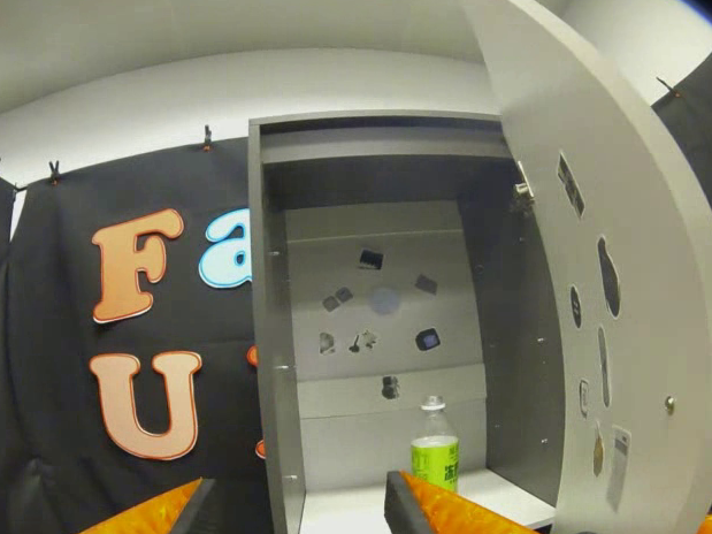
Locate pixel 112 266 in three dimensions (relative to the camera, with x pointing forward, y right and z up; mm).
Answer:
(824, -642, 21)

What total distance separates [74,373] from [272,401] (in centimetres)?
78.1

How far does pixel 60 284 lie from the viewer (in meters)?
0.789

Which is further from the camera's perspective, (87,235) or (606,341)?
(87,235)

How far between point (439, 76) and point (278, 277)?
227.2 centimetres

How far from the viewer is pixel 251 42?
1.866m

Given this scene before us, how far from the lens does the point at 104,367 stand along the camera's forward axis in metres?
0.733

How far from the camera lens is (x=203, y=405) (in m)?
0.744

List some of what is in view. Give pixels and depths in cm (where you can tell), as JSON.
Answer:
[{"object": "grey cabinet", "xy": [277, 355]}, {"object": "green label", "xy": [435, 456], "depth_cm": 38.4}, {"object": "door", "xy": [634, 297]}]

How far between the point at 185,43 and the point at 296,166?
2112mm

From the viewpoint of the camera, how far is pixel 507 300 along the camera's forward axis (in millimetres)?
568

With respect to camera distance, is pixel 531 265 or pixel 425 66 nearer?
pixel 531 265

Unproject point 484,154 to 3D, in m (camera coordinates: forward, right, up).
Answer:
(0.494, 0.192, 0.188)

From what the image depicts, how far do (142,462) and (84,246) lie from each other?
0.697 metres

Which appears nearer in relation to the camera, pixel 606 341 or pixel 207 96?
pixel 606 341

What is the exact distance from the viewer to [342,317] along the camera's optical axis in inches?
26.15

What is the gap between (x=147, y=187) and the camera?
3.041ft

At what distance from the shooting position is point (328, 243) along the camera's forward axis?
0.719m
